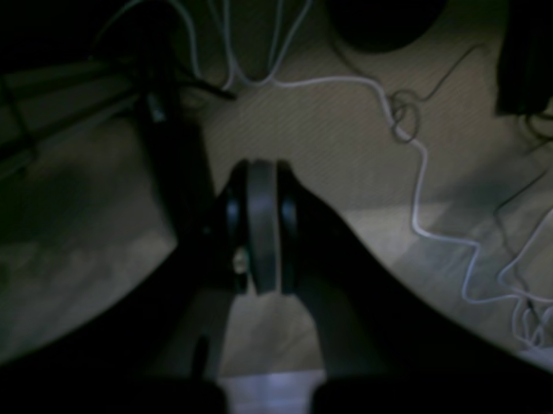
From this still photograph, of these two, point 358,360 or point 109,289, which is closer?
point 358,360

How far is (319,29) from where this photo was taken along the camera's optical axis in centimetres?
56.9

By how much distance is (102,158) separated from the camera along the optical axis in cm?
66.4

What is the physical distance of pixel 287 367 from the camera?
3.405ft

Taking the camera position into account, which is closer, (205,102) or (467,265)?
(205,102)

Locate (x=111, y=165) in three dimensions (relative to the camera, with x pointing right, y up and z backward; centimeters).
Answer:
(-35.5, 9.0, -67.3)

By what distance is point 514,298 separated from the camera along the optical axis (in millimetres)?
983

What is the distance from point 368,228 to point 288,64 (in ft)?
1.44

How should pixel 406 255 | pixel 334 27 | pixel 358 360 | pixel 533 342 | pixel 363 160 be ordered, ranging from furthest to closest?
pixel 533 342, pixel 406 255, pixel 363 160, pixel 334 27, pixel 358 360

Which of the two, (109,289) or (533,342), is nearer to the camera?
(109,289)

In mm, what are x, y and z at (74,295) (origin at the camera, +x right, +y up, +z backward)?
(-541, -236, -832)

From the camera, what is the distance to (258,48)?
573mm

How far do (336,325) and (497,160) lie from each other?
0.85m

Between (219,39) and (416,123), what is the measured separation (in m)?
0.44

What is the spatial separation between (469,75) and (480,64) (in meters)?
0.03

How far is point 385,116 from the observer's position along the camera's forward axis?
0.66m

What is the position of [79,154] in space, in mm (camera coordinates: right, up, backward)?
(-413, 111, -656)

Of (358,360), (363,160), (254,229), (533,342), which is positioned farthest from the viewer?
(533,342)

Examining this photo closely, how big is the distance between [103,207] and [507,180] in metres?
0.96

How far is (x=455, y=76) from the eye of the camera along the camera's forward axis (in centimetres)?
63.6

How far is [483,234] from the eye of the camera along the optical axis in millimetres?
846

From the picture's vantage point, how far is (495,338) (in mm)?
1072

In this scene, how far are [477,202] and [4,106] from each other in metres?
0.90
